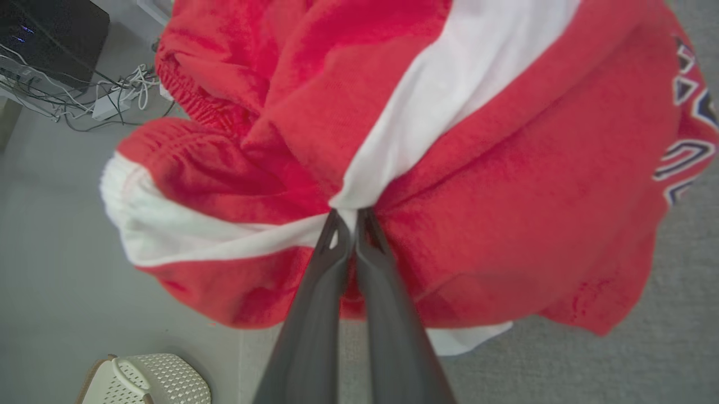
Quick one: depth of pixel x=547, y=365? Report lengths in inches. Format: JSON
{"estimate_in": 4.4}

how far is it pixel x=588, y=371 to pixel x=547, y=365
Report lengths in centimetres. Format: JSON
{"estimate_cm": 1.4}

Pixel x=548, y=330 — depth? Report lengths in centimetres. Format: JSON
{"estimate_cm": 11.4}

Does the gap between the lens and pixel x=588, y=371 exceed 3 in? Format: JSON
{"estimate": true}

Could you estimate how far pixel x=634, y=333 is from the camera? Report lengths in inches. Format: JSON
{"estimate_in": 4.0}

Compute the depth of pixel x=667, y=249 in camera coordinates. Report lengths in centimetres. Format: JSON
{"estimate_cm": 10.4}

